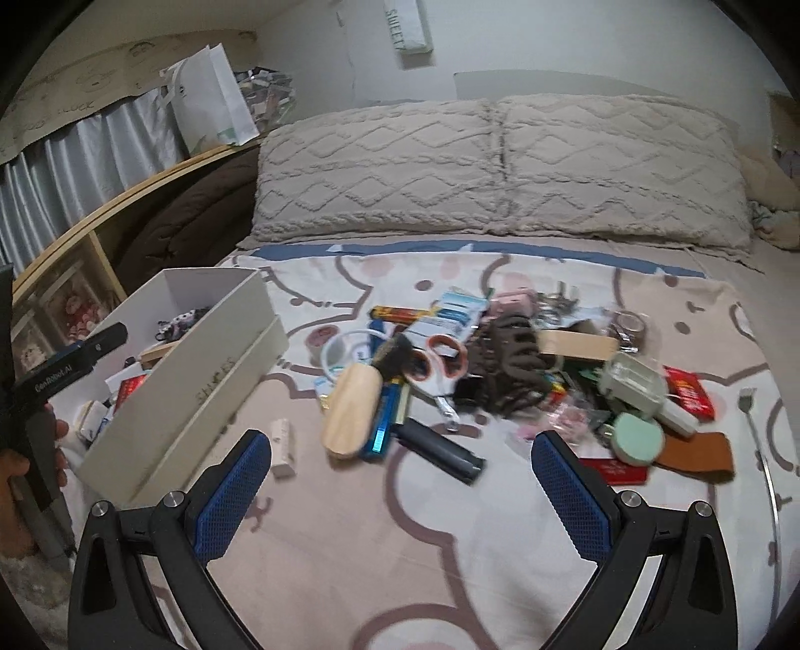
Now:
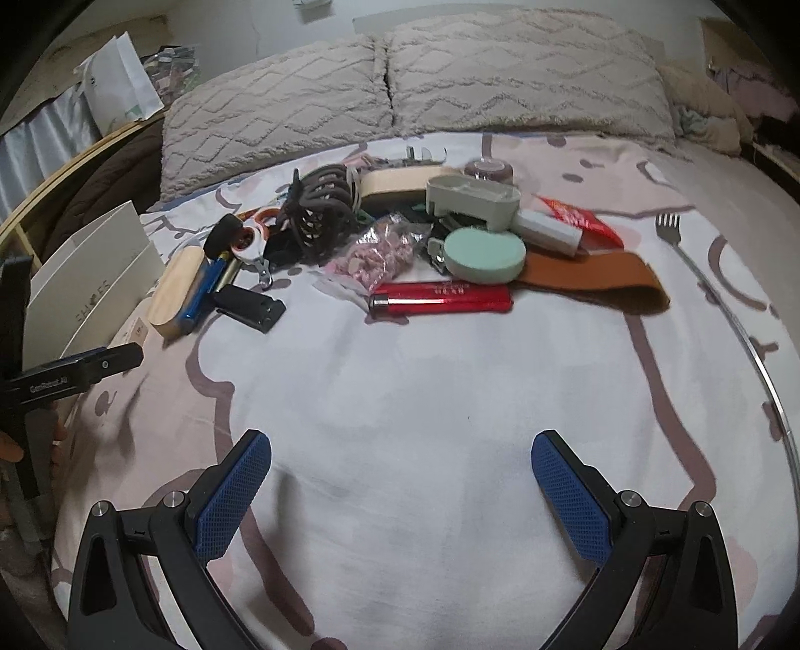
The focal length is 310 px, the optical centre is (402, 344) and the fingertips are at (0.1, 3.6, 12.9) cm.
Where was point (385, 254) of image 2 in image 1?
[568, 428]
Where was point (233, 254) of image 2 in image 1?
[406, 380]
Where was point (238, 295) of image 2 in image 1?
[431, 438]
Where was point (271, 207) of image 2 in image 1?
[441, 332]
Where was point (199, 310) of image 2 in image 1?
[384, 443]
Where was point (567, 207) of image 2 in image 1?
[682, 377]
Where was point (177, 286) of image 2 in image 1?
[355, 413]
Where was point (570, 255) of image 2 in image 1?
[685, 437]
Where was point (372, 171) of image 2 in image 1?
[546, 326]
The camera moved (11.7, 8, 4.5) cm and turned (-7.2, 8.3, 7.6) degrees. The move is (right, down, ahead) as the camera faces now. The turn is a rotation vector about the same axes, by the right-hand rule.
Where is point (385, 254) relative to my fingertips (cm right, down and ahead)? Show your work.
In image 1: (568, 428)
Lens distortion: too large to triangulate
Depth ≈ 18.3 cm
Right of the camera ≈ -1.1 cm
Down from the camera ≈ -5.5 cm
From the fingertips = (right, down, depth) - fingertips = (-1.1, -5.5, 18.3) - (0.1, 3.6, 12.9) = (-1.2, -9.1, 5.4) cm
Between the fingers? no
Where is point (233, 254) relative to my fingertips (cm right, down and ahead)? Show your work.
In image 1: (406, 380)
Lens distortion: too large to triangulate
Depth ≈ 24.1 cm
Right of the camera ≈ -15.3 cm
Down from the camera ≈ -8.2 cm
From the fingertips = (right, down, depth) - fingertips = (-15.3, -8.2, 24.1) - (0.1, 3.6, 12.9) = (-15.4, -11.8, 11.2) cm
Between the fingers? no
